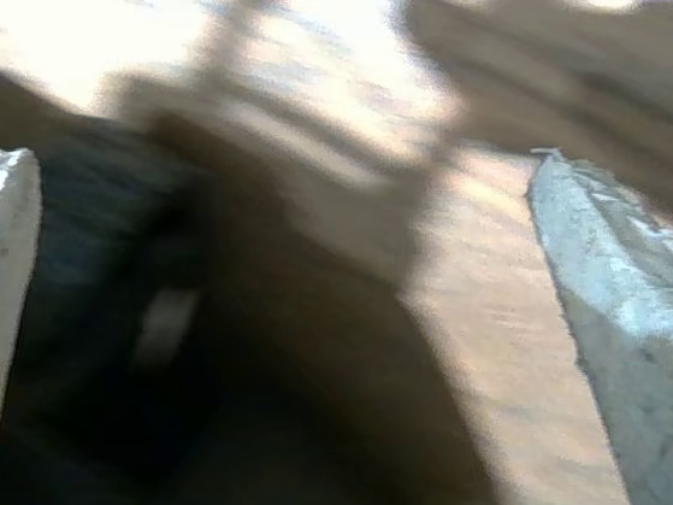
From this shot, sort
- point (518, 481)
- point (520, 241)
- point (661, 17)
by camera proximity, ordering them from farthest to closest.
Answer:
point (518, 481)
point (520, 241)
point (661, 17)

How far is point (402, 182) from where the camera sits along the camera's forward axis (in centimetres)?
33.5

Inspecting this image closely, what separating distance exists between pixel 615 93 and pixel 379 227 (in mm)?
113

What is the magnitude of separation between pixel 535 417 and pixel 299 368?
12.0cm

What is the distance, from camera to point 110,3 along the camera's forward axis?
1.095ft

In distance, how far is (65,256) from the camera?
0.891 feet

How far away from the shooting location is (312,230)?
1.201ft

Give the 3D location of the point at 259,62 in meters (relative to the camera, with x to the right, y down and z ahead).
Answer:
(-0.034, -0.082, 0.326)

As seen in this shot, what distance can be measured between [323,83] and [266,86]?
0.026 metres

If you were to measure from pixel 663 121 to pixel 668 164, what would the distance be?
0.017 m

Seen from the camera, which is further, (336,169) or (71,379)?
(336,169)

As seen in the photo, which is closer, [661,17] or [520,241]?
[661,17]

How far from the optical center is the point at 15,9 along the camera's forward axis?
1.159 feet

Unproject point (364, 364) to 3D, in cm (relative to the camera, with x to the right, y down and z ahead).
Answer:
(1.2, 5.7, 40.2)

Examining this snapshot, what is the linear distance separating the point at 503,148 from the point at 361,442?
0.645ft

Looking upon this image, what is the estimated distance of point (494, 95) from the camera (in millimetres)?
300

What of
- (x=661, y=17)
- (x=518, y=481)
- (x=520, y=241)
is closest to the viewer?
(x=661, y=17)

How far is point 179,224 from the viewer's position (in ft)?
1.030

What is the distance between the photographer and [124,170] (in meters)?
0.298

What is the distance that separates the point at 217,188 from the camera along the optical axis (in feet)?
1.219

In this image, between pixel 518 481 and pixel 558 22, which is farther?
pixel 518 481

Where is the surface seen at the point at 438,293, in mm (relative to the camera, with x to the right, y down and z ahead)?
(44, 18, 361)

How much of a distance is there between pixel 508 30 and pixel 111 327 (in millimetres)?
183
